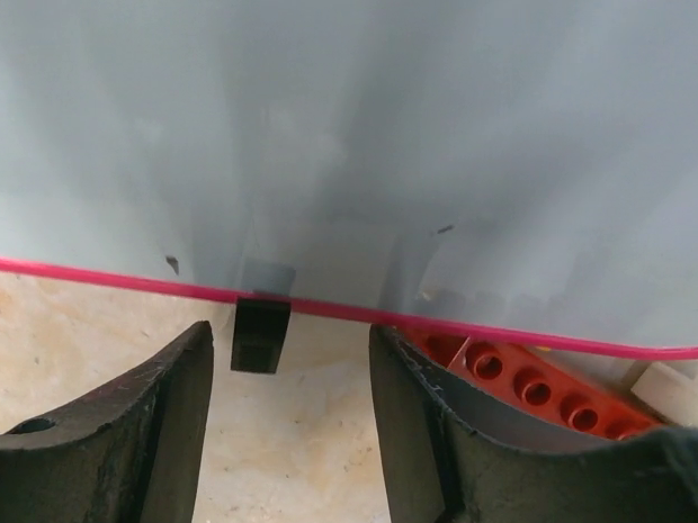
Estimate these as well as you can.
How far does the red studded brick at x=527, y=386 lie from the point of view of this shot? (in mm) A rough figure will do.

Roughly 157mm.

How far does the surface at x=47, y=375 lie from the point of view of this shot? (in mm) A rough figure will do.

Roughly 157mm.

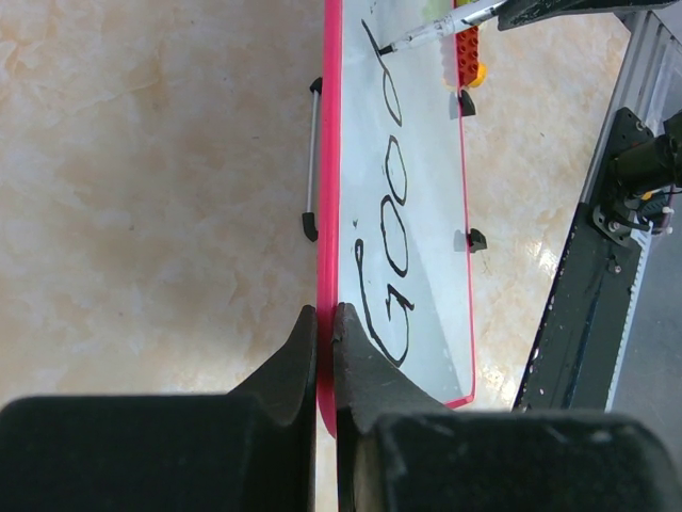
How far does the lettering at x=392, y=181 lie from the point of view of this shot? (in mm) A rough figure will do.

Roughly 223mm.

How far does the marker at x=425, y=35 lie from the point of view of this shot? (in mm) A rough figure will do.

Roughly 221mm.

